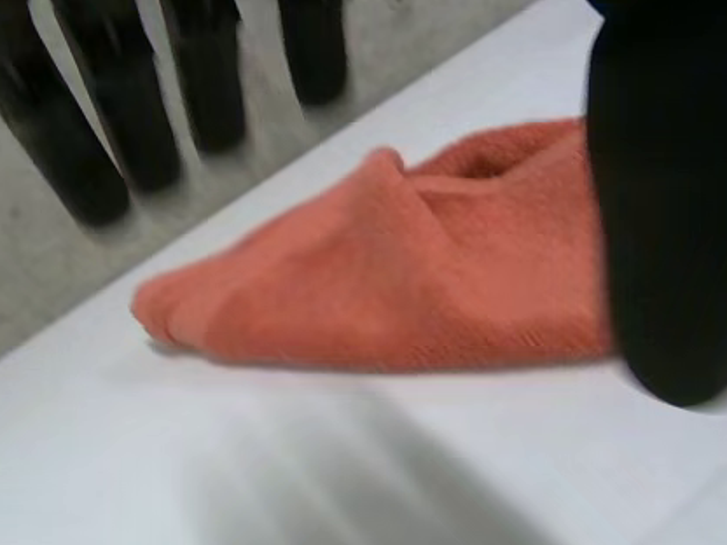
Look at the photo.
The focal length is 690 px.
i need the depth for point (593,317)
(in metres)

Approx. 0.256 m

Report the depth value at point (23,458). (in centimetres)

Approx. 40.6 cm

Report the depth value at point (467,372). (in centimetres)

Approx. 28.7 cm

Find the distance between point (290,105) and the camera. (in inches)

Approx. 26.8 in

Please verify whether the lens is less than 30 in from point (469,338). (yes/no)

Yes

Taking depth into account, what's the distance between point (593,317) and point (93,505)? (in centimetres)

Approx. 25.0 cm

